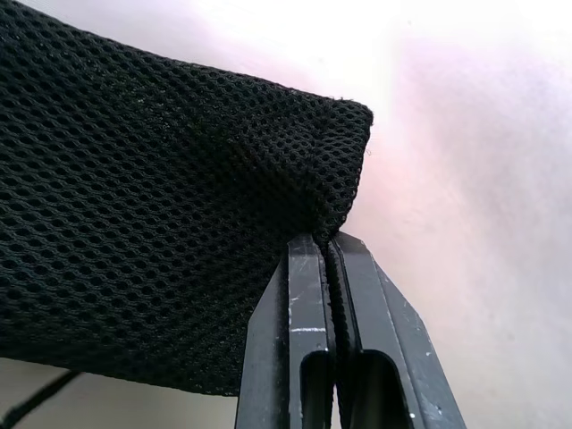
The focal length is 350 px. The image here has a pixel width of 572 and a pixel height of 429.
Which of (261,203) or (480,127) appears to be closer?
(261,203)

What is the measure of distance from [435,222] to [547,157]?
0.393 ft

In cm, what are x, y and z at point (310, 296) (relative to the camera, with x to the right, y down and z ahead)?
(0.4, 1.5, 6.4)

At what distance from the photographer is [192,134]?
0.324 ft

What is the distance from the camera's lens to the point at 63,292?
0.250 feet

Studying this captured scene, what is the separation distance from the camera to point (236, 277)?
0.10 meters

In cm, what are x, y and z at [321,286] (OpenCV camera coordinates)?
(0.7, 1.3, 6.6)

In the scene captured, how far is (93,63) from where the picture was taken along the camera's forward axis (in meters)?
0.09

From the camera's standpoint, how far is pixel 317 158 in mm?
97

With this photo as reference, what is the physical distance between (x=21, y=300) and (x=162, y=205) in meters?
0.04

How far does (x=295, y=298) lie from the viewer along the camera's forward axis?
0.06 m

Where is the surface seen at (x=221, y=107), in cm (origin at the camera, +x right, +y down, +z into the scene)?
(-1.9, -3.1, 10.1)

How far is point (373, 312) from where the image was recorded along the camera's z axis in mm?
61

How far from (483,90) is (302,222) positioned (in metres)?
0.18

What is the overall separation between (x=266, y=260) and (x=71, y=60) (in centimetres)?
7.4

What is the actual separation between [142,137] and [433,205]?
0.14 metres

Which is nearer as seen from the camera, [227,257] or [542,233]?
[227,257]

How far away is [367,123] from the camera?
106 millimetres

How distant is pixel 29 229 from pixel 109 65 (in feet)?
0.16

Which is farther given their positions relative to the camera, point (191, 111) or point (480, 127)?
point (480, 127)

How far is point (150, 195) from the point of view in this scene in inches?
3.64
